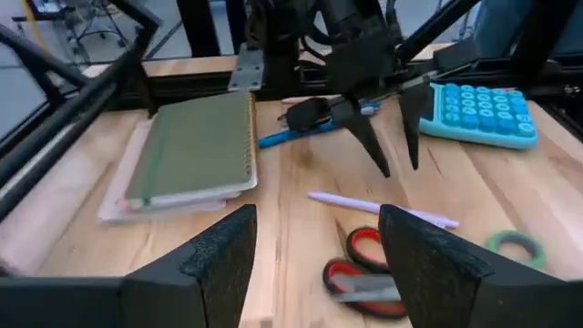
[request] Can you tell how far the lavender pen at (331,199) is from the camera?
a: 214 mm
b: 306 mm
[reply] b: 306 mm
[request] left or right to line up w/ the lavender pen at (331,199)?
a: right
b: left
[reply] a: right
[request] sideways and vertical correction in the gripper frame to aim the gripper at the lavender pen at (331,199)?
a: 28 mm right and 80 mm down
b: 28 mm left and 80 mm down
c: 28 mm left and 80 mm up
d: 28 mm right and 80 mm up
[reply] a: 28 mm right and 80 mm down
